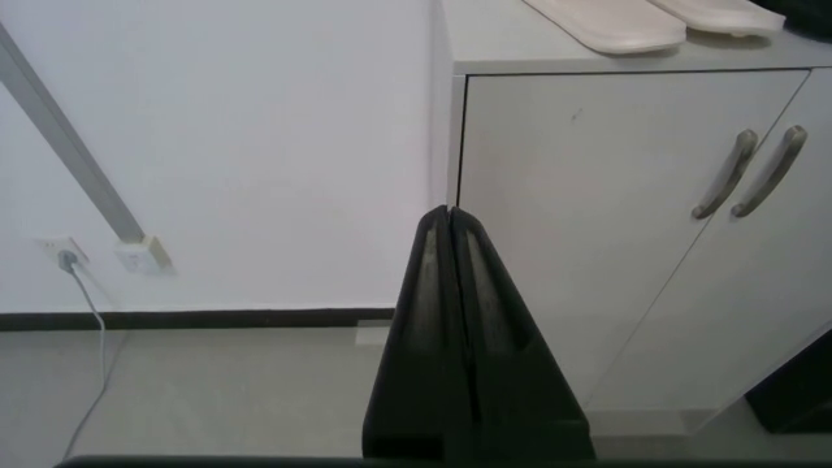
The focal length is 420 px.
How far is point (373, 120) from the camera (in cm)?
57.4
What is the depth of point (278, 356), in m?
0.86
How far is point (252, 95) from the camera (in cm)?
54.9
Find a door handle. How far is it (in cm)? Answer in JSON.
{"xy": [796, 137], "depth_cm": 30.0}
